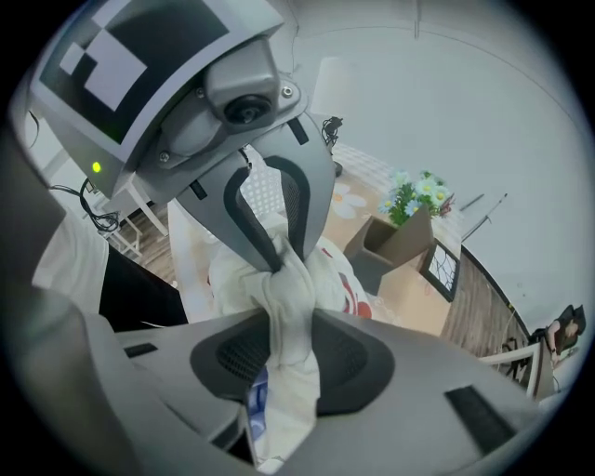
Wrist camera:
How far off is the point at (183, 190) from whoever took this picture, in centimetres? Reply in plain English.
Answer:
The point at (183, 190) has a depth from the camera of 8.3 centimetres.
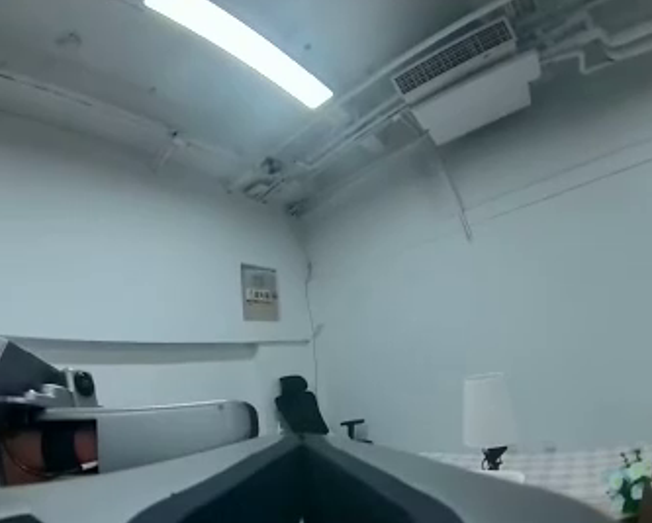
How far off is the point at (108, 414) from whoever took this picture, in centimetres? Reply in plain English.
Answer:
The point at (108, 414) has a depth from the camera of 10.5 centimetres.
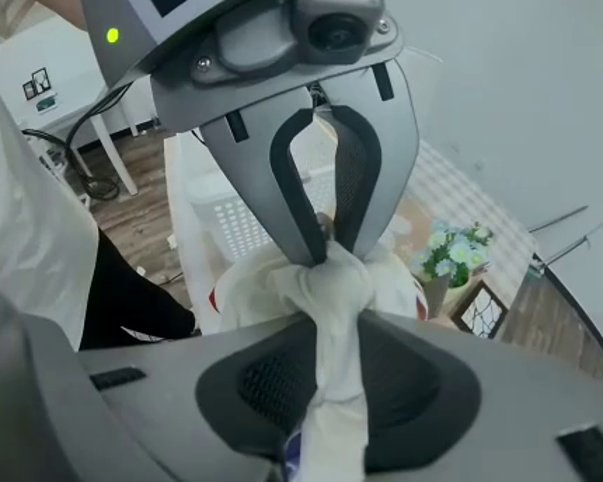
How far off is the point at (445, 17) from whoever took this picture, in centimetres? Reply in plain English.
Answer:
The point at (445, 17) has a depth from the camera of 85.4 centimetres.
